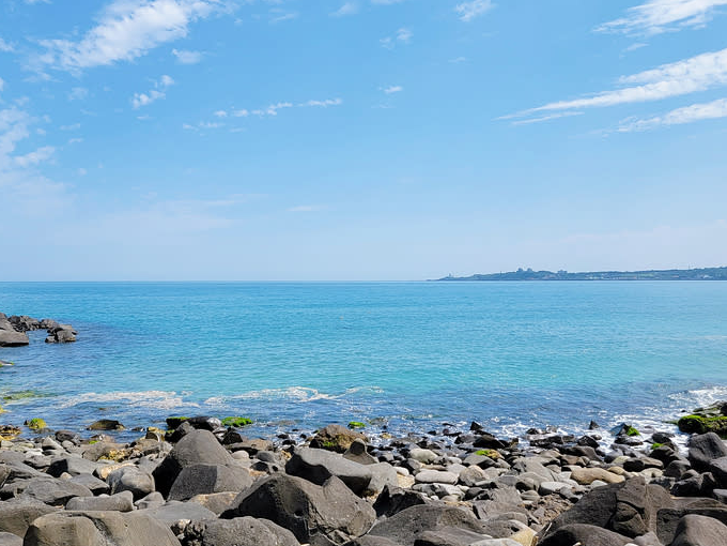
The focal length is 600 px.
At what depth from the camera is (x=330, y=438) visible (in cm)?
1641

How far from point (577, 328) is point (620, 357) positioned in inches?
962

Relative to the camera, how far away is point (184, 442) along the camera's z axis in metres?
11.0

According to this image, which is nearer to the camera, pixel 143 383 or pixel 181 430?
pixel 181 430

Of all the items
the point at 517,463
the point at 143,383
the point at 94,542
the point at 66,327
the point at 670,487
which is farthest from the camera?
the point at 66,327

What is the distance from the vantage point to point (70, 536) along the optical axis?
528 centimetres

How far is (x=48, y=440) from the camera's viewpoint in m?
16.6

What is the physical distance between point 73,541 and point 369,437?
49.1ft

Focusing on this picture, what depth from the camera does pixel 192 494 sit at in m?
9.12

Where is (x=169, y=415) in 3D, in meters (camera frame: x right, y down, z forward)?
(-7.38, 5.45, 22.17)

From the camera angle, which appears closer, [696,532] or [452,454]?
[696,532]

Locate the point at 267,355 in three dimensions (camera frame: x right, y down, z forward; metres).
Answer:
(-6.40, 5.58, 39.61)

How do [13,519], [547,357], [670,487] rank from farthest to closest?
[547,357] > [670,487] > [13,519]

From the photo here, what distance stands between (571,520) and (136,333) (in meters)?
53.4

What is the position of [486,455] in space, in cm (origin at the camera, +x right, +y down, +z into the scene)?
(348, 518, 1705)

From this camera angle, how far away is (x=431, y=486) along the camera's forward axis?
41.2 feet

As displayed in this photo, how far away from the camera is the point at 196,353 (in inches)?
1601

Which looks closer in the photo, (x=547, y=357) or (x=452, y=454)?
(x=452, y=454)

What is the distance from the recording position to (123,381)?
29.2 meters

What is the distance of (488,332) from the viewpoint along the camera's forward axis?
59.1 metres

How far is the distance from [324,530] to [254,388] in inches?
862

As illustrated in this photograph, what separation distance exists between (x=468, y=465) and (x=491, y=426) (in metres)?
6.17

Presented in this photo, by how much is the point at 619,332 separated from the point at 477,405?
3851cm
